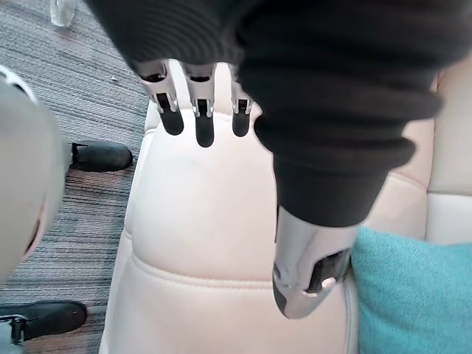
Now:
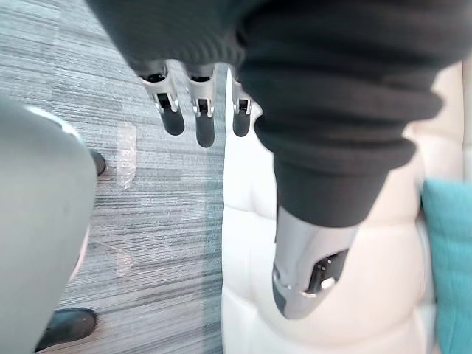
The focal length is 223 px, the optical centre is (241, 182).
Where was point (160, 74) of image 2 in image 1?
on the gripper
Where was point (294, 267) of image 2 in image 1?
on the gripper
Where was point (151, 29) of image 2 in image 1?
on the gripper
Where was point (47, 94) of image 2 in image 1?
out of view
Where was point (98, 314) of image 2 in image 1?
out of view
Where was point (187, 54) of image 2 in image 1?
on the gripper
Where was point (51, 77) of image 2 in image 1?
out of view
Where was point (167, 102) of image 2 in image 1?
on the gripper
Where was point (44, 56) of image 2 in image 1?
out of view
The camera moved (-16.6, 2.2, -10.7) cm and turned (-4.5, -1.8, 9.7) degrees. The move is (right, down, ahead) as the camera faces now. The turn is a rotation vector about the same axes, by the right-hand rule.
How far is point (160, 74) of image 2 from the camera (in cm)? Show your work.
Same point in image 1: it moves with the camera, so can't triangulate
Depth ≈ 11.8 cm
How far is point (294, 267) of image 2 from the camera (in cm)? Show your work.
Same point in image 1: it moves with the camera, so can't triangulate
Depth ≈ 7.5 cm
